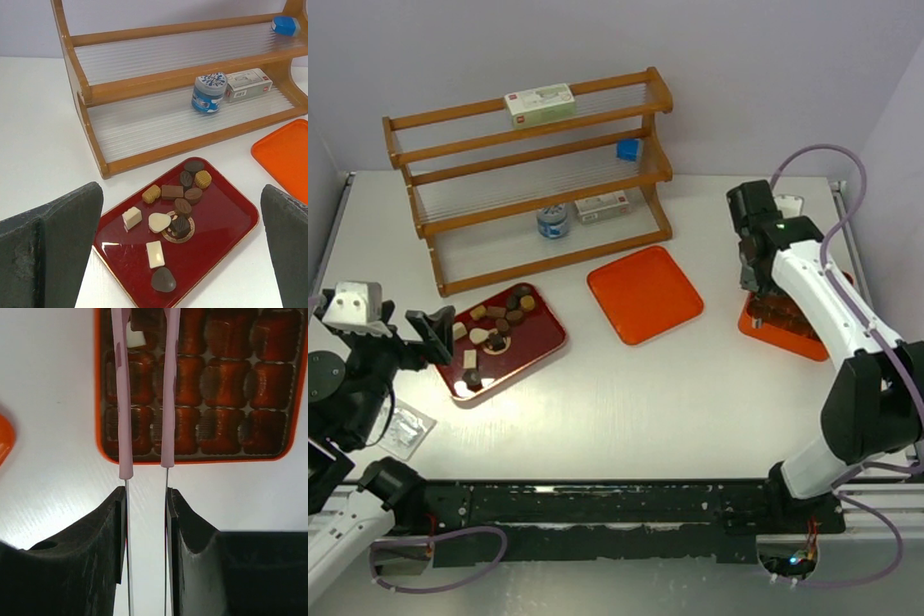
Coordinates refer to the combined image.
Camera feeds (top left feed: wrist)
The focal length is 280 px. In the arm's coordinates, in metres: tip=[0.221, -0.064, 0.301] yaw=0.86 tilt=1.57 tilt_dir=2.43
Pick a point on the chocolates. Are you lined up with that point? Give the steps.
Chocolates: at (184, 206)
Going straight down, the gripper lands at: (151, 301)
Error right in the image ≈ 0.038 m
Error up in the image ≈ 0.137 m
Image right, in the arm's axes = (cos(yaw), sin(yaw)) = (cos(0.86), sin(0.86)) = (0.652, 0.758)
Image up, in the arm's axes = (-sin(yaw), cos(yaw)) = (-0.758, 0.652)
Move = error right × image right + error up × image up = 0.038 × (0.652, 0.758) + 0.137 × (-0.758, 0.652) = (-0.079, 0.118) m
Target = tip + move = (0.221, -0.064) + (-0.079, 0.118) = (0.142, 0.054) m
Length of the move = √((-0.079)² + 0.118²) = 0.142 m
Lined up (within 0.02 m)? 0.142 ≥ 0.02, so no
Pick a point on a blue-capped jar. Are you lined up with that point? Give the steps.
Blue-capped jar: at (208, 93)
Going straight down, the gripper lands at: (151, 301)
Error right in the image ≈ 0.072 m
Error up in the image ≈ 0.359 m
Image right, in the arm's axes = (cos(yaw), sin(yaw)) = (cos(0.86), sin(0.86)) = (0.652, 0.758)
Image up, in the arm's axes = (-sin(yaw), cos(yaw)) = (-0.758, 0.652)
Move = error right × image right + error up × image up = 0.072 × (0.652, 0.758) + 0.359 × (-0.758, 0.652) = (-0.225, 0.289) m
Target = tip + move = (0.221, -0.064) + (-0.225, 0.289) = (-0.004, 0.225) m
Length of the move = √((-0.225)² + 0.289²) = 0.366 m
Lined up (within 0.02 m)? 0.366 ≥ 0.02, so no
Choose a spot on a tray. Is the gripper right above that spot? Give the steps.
Tray: at (228, 221)
Going straight down, the gripper lands at: (151, 301)
Error right in the image ≈ 0.115 m
Error up in the image ≈ 0.125 m
Image right, in the arm's axes = (cos(yaw), sin(yaw)) = (cos(0.86), sin(0.86)) = (0.652, 0.758)
Image up, in the arm's axes = (-sin(yaw), cos(yaw)) = (-0.758, 0.652)
Move = error right × image right + error up × image up = 0.115 × (0.652, 0.758) + 0.125 × (-0.758, 0.652) = (-0.020, 0.169) m
Target = tip + move = (0.221, -0.064) + (-0.020, 0.169) = (0.201, 0.105) m
Length of the move = √((-0.020)² + 0.169²) = 0.170 m
Lined up (within 0.02 m)? 0.170 ≥ 0.02, so no
